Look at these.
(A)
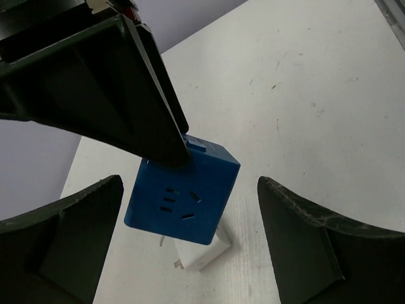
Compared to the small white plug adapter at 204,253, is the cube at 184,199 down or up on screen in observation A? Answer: up
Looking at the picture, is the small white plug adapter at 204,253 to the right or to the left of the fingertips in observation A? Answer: right
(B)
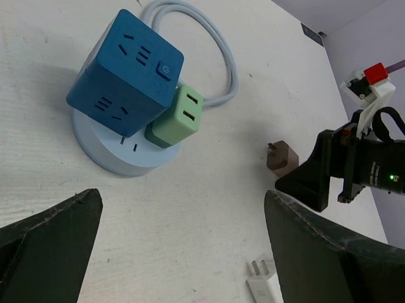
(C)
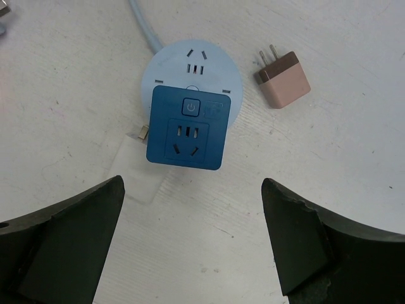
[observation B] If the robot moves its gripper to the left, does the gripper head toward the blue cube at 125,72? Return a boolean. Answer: true
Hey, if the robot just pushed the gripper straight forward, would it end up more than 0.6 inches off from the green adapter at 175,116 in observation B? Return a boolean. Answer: true
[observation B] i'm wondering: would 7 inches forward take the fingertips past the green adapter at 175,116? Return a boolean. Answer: true
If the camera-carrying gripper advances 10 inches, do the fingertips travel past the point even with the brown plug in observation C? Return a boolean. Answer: true
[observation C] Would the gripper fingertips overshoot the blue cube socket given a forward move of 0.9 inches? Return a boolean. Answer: false
